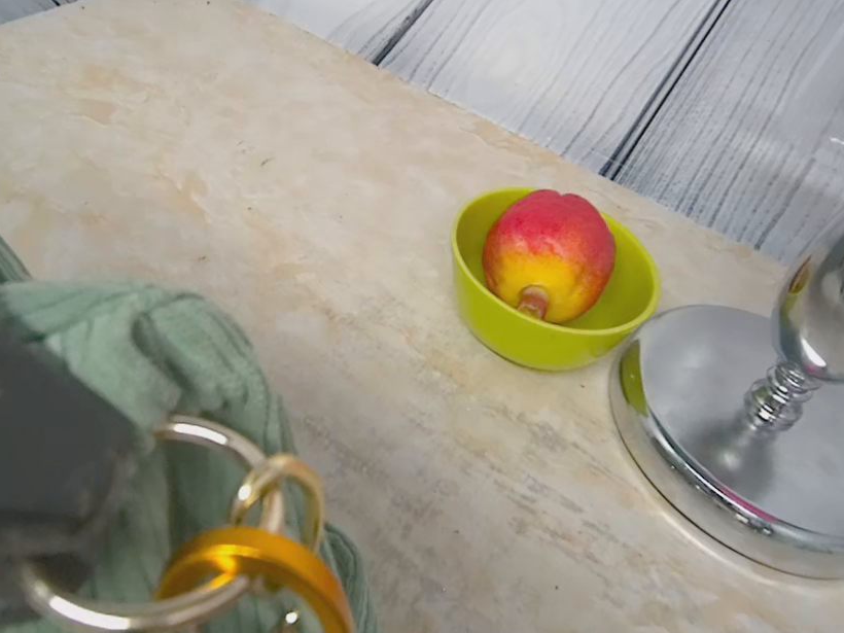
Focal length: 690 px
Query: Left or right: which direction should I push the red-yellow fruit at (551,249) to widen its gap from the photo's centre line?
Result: right
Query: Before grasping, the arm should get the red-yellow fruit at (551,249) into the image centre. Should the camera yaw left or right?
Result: right
